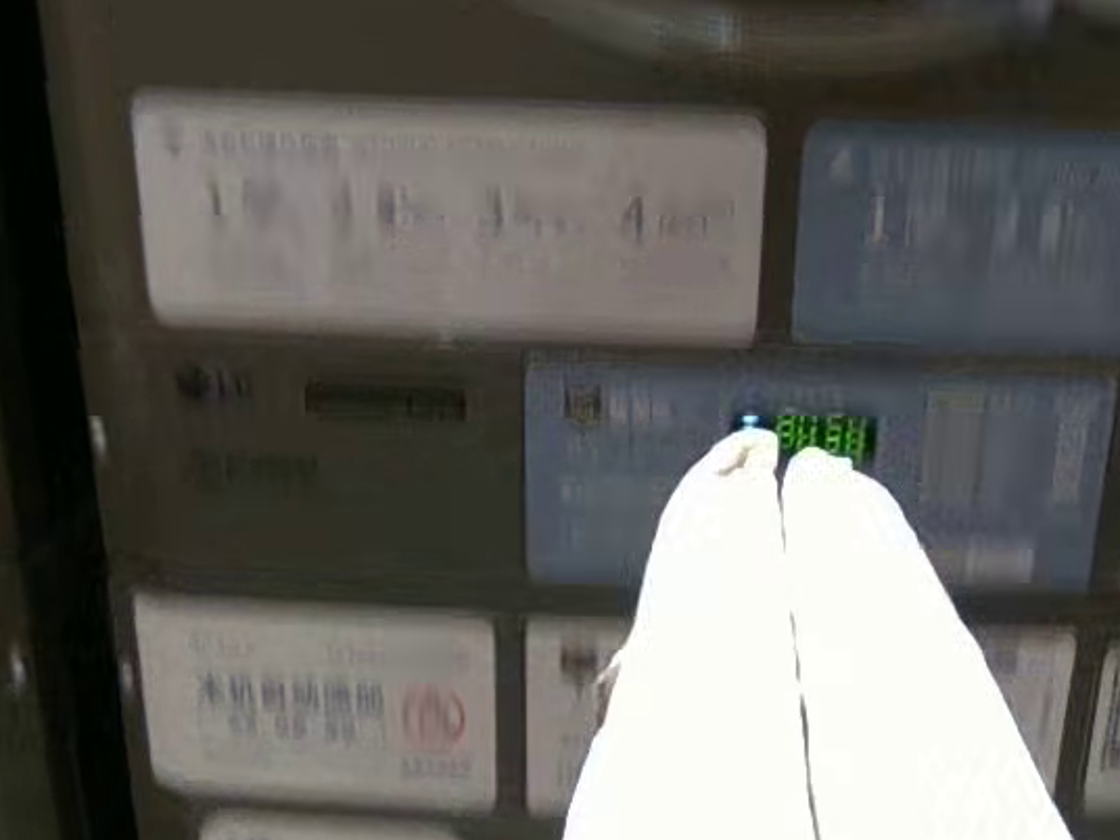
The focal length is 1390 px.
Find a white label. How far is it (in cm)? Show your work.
Location: (406, 218)
Opposite edges: (141, 207), (761, 231)
Size in the image = sqrt((761 - 141)**2 + (231 - 207)**2) = 620 px
Physical size ~ 28.0 cm
Distance from the camera = focal length * physical size / size in the image = 1390 * 28.0 / 620 = 62.8 cm
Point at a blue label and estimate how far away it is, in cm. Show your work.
Location: (999, 239)
Opposite edges: (1099, 353), (1107, 134)
Size in the image = sqrt((1107 - 1099)**2 + (353 - 134)**2) = 219 px
Physical size ~ 9.8 cm
Distance from the camera = focal length * physical size / size in the image = 1390 * 9.8 / 219 = 62.2 cm
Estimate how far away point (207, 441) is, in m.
0.666
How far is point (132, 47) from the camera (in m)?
0.601
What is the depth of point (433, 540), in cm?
67.9
